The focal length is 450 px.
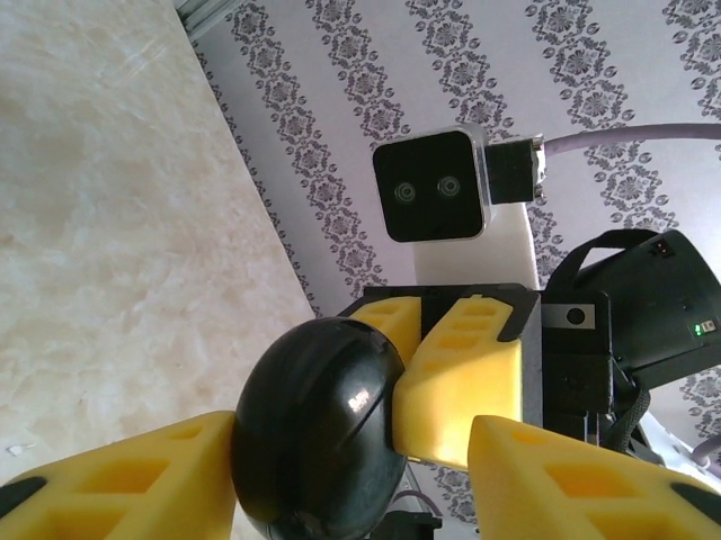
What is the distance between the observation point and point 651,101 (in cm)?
55.5

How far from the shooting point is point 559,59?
1.900 feet

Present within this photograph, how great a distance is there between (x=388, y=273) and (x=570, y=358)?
0.566 metres

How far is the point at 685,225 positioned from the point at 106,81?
72.8cm

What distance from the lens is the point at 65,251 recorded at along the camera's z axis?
37.3 cm

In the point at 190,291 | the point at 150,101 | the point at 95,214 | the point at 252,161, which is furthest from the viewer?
the point at 252,161

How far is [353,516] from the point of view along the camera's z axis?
8.2cm

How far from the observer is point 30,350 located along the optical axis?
0.321m

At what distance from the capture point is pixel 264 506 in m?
0.076

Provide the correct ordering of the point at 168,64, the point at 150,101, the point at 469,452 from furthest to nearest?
1. the point at 168,64
2. the point at 150,101
3. the point at 469,452

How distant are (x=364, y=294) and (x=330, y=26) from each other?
2.024ft

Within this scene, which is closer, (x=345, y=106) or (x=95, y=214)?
(x=95, y=214)

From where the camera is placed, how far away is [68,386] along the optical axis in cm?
33.5

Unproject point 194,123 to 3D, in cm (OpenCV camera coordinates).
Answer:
(-21.7, -20.6, 60.4)

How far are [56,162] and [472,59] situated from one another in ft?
1.726

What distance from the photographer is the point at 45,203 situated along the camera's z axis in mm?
372

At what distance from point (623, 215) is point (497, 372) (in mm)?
595

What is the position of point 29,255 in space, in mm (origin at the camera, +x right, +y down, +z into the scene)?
(-255, -14, 345)

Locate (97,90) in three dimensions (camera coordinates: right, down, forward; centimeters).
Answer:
(-27.5, -19.7, 47.1)

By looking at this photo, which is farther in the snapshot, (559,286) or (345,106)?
(345,106)

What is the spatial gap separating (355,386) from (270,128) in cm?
71.7

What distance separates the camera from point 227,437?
0.270ft

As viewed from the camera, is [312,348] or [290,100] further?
[290,100]
